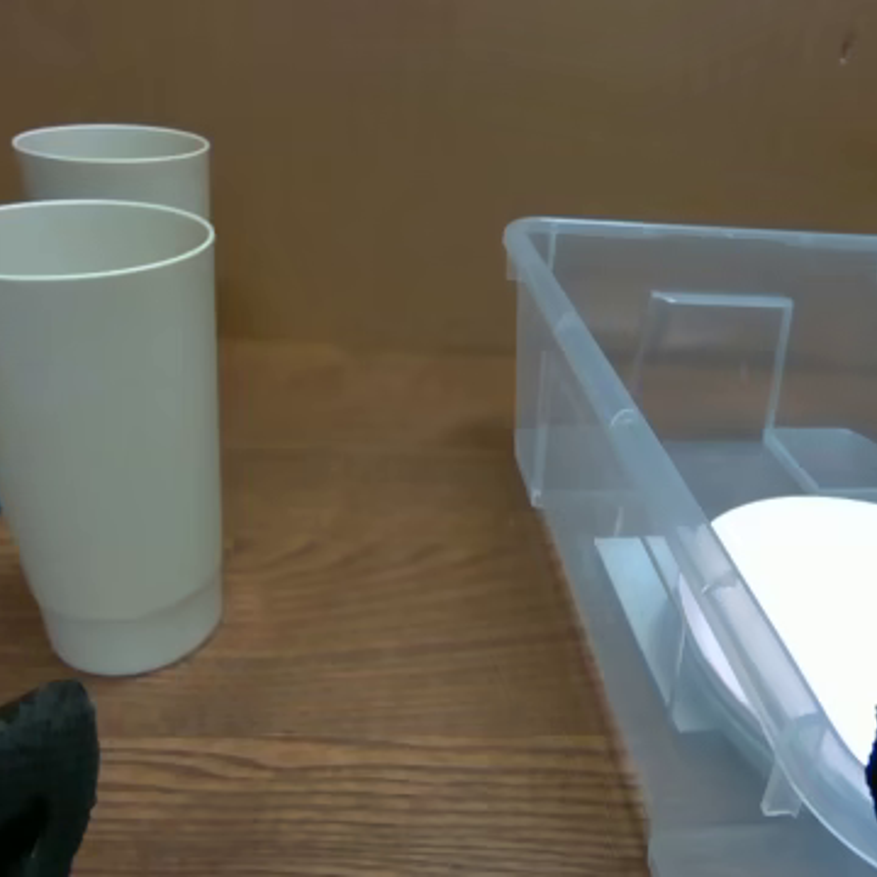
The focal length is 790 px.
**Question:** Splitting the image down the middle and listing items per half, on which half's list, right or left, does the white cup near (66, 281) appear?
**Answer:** Left

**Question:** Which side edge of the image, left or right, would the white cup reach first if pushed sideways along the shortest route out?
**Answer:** Left

